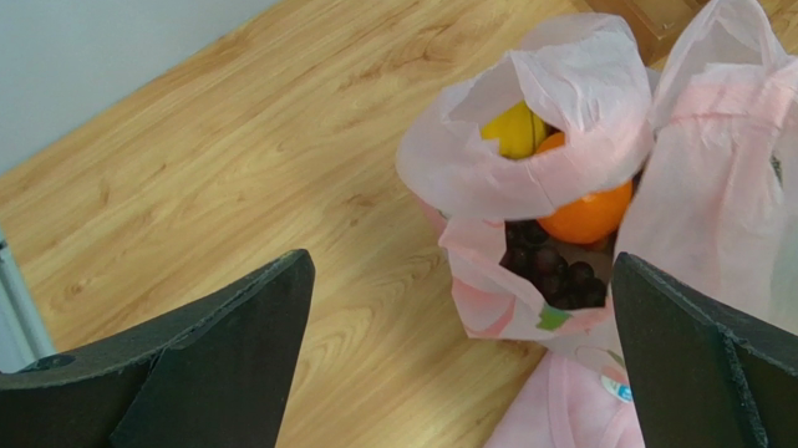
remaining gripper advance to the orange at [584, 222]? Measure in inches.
6
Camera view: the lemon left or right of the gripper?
right
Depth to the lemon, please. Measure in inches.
16
